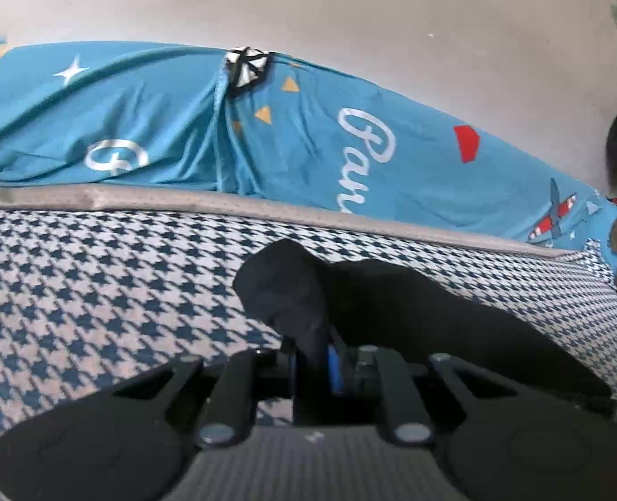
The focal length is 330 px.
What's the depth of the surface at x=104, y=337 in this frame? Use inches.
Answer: Its depth is about 7.2 in.
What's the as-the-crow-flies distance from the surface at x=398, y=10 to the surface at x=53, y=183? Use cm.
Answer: That's roughly 50.5 cm.
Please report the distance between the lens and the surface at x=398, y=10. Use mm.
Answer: I'd say 383 mm.
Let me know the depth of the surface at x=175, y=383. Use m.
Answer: Roughly 0.077 m.
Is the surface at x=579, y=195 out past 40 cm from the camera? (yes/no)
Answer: yes
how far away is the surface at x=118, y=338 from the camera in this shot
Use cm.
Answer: Close to 18.7 cm.
